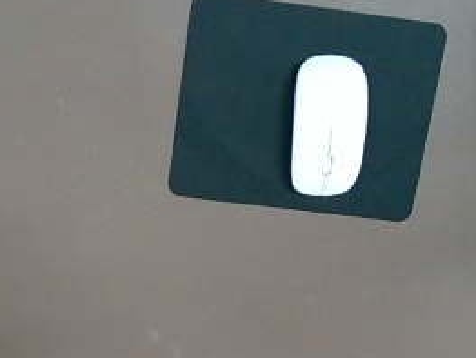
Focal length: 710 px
open gripper how much for the mouse? 0.058 m
How long is the mouse please? 0.111 m
